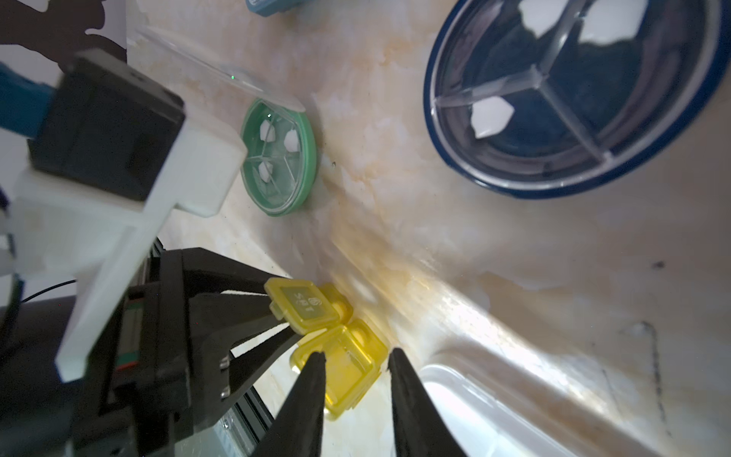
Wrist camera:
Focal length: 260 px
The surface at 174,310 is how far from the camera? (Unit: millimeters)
That's 107 mm.

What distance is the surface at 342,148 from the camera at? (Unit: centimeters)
Somewhere near 15.2 cm.

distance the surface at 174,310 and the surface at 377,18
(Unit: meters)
Looks like 0.158 m.

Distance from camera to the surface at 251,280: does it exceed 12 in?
no

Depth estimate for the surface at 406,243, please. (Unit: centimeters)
13.4 cm or so.

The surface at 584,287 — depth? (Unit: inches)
Roughly 3.6 in.

